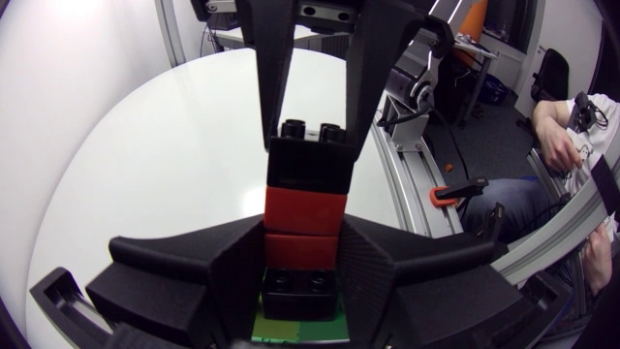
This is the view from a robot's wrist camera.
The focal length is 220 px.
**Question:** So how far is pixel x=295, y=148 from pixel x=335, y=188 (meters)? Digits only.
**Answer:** 0.021

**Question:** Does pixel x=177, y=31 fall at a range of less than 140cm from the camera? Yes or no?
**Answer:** Yes

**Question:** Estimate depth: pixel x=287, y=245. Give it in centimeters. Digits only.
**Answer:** 8.4

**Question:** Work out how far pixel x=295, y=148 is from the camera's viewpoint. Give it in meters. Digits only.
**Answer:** 0.081

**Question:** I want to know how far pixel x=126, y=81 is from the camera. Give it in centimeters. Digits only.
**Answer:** 69.7

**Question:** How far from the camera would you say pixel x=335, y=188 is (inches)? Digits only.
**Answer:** 3.3

